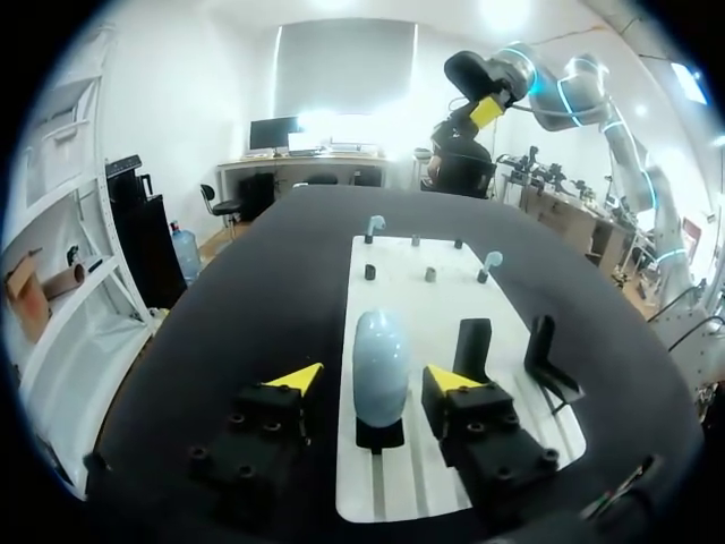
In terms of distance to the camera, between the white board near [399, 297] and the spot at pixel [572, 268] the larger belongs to the spot at pixel [572, 268].
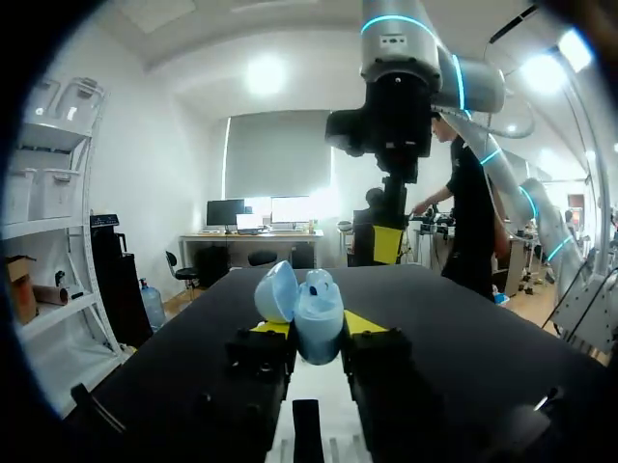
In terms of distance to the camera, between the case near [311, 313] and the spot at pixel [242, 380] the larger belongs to the case near [311, 313].
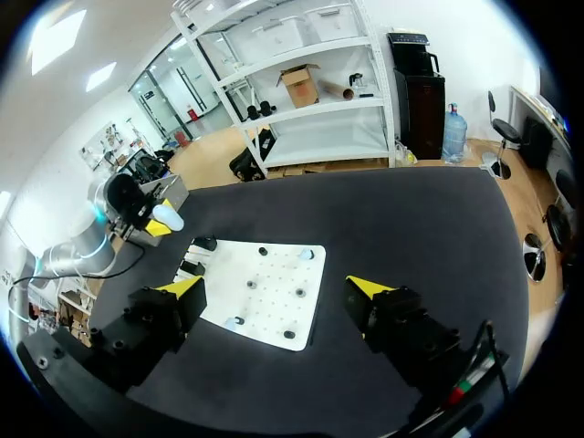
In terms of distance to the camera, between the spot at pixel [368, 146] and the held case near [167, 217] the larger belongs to the spot at pixel [368, 146].
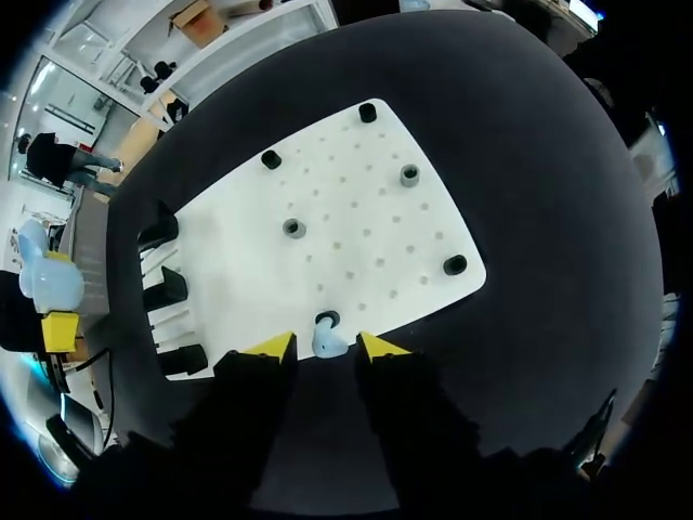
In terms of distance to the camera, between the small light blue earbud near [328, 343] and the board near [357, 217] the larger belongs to the board.
